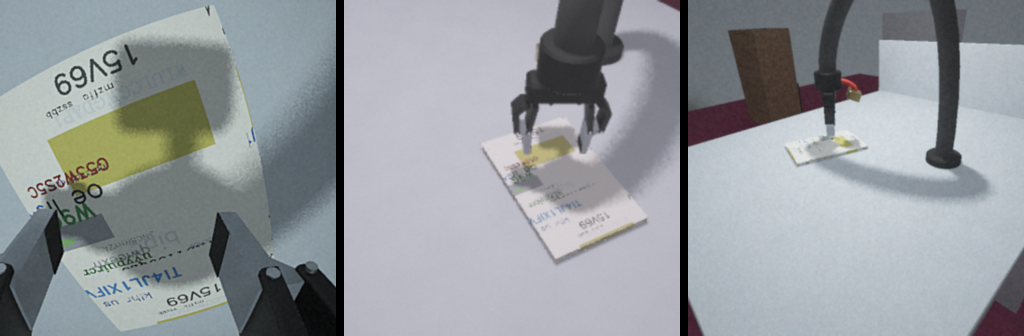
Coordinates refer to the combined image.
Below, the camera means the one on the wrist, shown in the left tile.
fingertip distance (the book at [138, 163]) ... 44 millimetres
